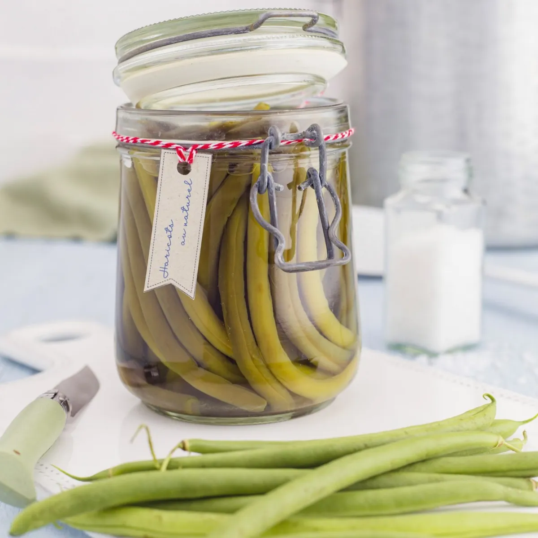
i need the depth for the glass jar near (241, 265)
approx. 44.8 cm

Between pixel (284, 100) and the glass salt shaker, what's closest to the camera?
pixel (284, 100)

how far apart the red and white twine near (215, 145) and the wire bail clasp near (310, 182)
approx. 3.9 cm

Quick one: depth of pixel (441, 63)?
approx. 79.4 cm

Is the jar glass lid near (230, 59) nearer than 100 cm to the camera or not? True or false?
true

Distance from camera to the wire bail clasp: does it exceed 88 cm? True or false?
false

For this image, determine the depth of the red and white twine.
approx. 44.3 cm

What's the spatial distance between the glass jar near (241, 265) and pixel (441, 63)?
approx. 39.3 cm

